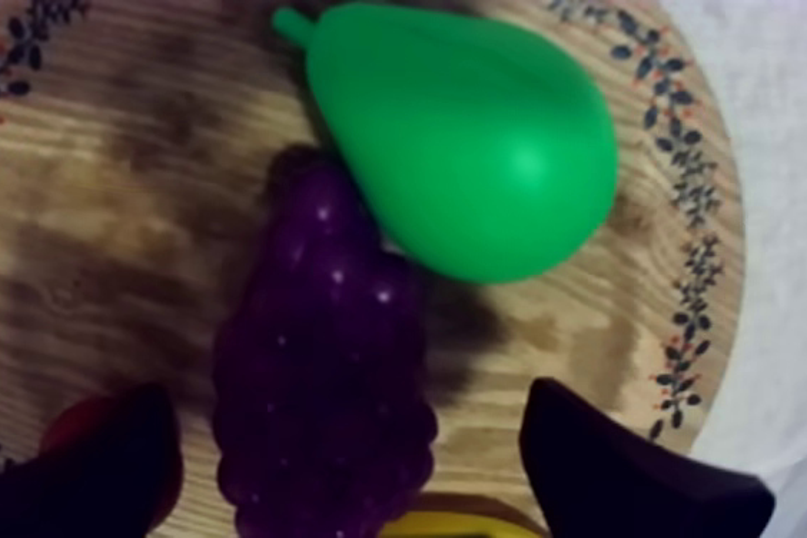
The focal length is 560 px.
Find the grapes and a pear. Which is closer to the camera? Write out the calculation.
Grapes: at (321, 374), depth ~ 13.5 cm
Pear: at (470, 135), depth ~ 11.0 cm
Compare the depths: 11.0 < 13.5
Answer: pear
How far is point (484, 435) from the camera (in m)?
0.199
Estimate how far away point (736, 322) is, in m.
0.178
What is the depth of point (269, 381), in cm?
13.4
